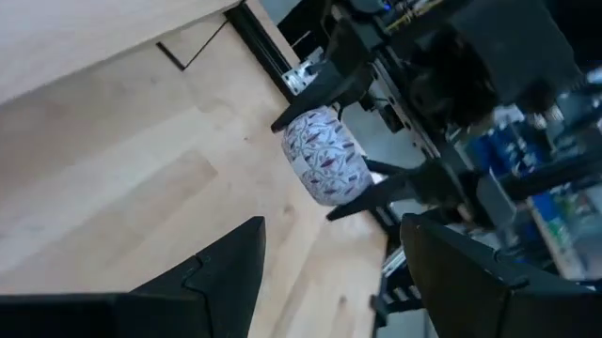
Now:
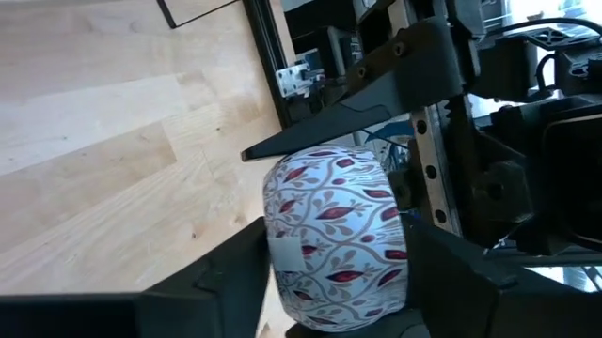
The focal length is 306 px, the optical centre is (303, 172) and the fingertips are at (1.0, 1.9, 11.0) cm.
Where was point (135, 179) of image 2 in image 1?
[191, 194]
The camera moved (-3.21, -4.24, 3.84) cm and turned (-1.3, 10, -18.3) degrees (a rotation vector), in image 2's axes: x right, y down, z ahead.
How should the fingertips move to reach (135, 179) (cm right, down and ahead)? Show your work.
In image 1: (191, 194)
Lens distortion: small
Without the rotation = (191, 194) rotated by (1.3, -10, 18.3) degrees = (126, 140)
Parallax in y = 140 - 179 = -39 px
Pixels from centre = 140 - 172 = -32 px
Depth = (focal length * move down - pixels from centre * move ahead) / parallax = (306 * (-4.24) - (-32) * 3.84) / (-39) = (-1297.44 - (-122.88)) / (-39) = -1174.56 / (-39) = 30.1 cm
Right of the camera ~ -16.7 cm
Down from the camera ~ 0.8 cm
Offset = (right, down, depth) - fingertips = (-16.7, 0.8, 30.1) - (1.0, 1.9, 11.0) = (-17.7, -1.1, 19.1) cm
Between the fingers? no
